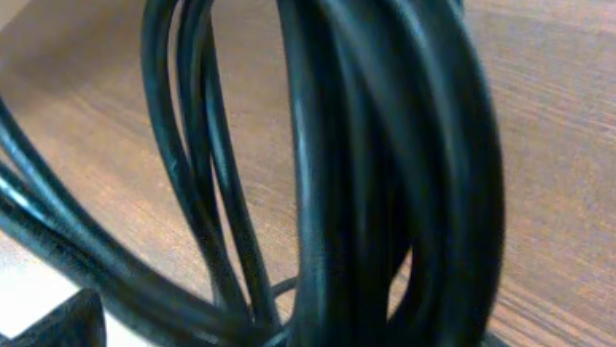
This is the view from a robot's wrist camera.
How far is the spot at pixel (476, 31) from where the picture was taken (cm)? It's about 50.1 centimeters away.
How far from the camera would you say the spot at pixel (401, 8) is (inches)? It's about 2.3 inches away.
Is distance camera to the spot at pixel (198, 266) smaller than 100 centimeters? Yep
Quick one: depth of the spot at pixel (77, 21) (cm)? Approximately 77.3 centimeters.
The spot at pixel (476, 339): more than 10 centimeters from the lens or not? Nope
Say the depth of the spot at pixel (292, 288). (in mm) It's 430 millimeters away.
